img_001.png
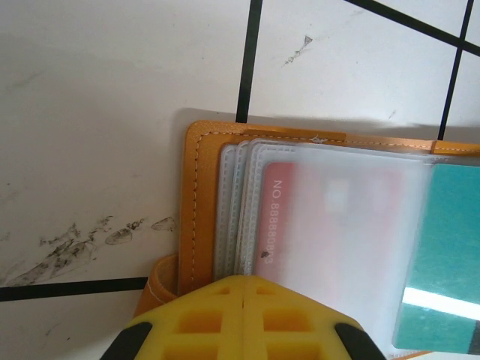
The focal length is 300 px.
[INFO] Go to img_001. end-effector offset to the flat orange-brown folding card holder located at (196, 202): 14 mm to the left, 28 mm up, 7 mm forward
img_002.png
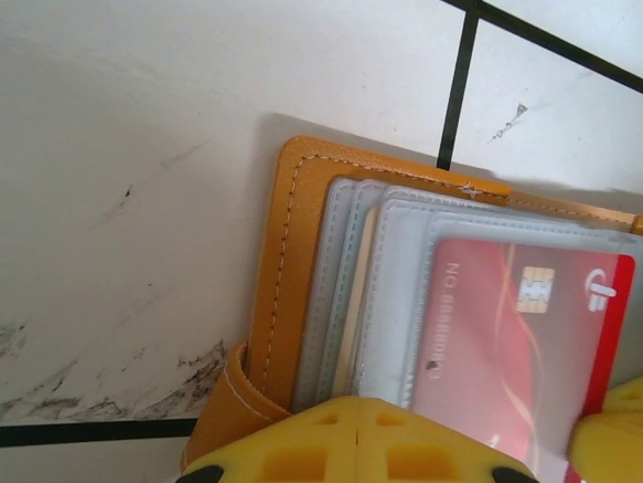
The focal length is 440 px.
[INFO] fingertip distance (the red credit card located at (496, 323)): 38 mm
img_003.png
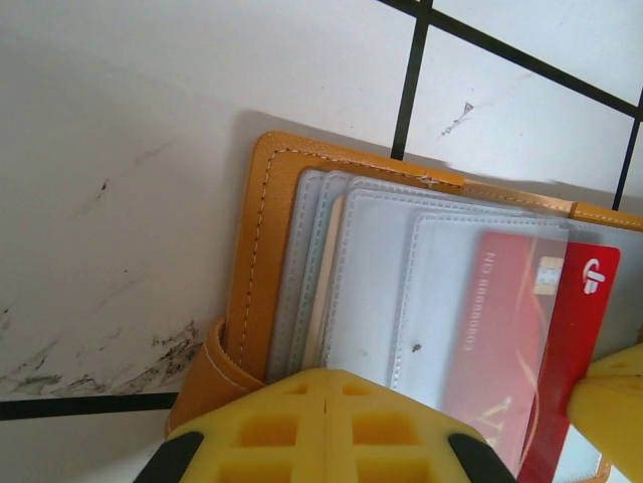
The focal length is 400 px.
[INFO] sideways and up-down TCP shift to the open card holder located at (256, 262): 15 mm to the left, 31 mm up
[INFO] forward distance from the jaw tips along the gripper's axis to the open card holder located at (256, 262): 6 mm
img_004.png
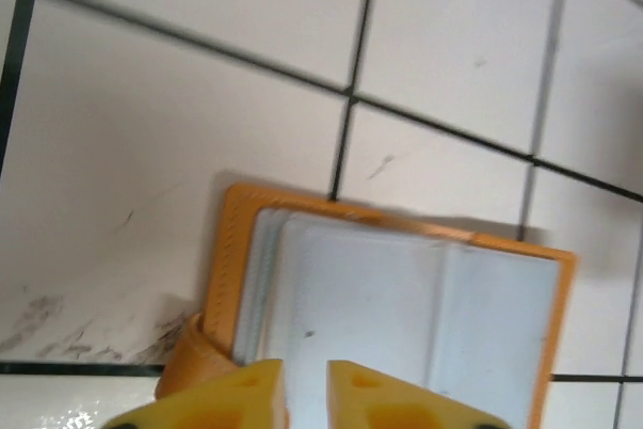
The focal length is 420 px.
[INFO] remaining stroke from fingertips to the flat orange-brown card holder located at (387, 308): 55 mm
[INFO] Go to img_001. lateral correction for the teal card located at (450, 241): right
